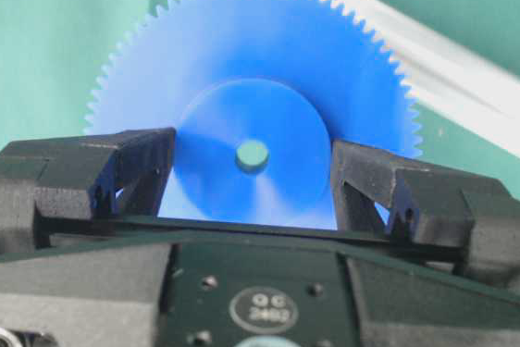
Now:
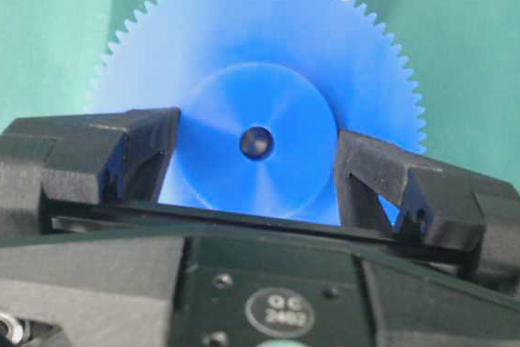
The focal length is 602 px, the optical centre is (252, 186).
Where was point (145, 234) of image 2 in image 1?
moved
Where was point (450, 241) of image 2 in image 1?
moved
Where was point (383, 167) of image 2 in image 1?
moved
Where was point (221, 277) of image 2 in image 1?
moved
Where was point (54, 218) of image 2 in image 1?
moved
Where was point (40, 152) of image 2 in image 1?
moved
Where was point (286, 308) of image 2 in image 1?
moved
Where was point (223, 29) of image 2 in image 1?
out of view
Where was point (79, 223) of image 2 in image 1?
moved
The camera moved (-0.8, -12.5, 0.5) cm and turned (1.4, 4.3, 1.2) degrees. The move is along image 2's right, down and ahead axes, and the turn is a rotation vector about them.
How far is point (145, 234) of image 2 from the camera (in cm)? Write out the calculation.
Same point in image 1: it moved, so can't triangulate
Depth by eye ≈ 10.1 cm
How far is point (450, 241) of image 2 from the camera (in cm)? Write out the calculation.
Same point in image 1: it moved, so can't triangulate
Depth by eye ≈ 11.8 cm
